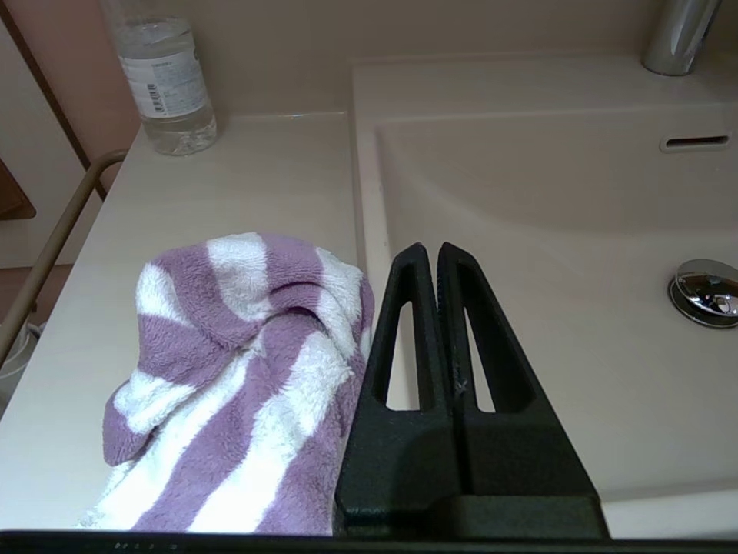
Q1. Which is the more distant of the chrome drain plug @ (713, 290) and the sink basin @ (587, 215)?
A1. The sink basin

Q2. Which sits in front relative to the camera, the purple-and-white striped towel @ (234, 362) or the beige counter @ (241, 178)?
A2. The purple-and-white striped towel

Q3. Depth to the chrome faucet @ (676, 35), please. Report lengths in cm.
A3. Approx. 44.1 cm

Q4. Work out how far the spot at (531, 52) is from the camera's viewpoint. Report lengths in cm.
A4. Approx. 49.3 cm

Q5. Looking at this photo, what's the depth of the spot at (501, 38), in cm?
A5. Approx. 49.9 cm

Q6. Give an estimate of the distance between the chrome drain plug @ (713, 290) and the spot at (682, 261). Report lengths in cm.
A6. Approx. 4.3 cm

